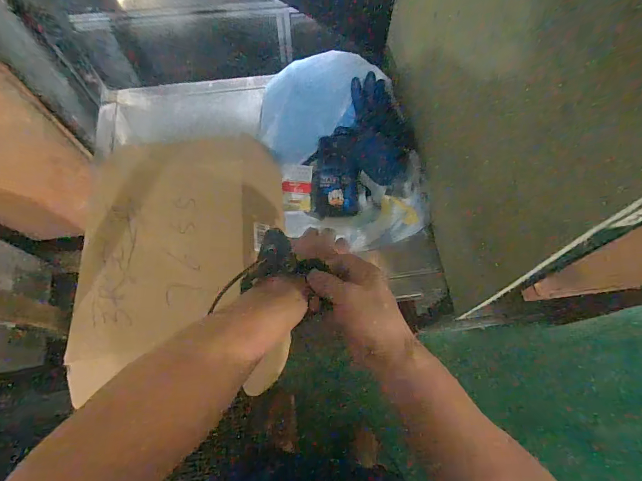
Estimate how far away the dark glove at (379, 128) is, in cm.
71.5
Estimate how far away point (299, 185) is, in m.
0.667
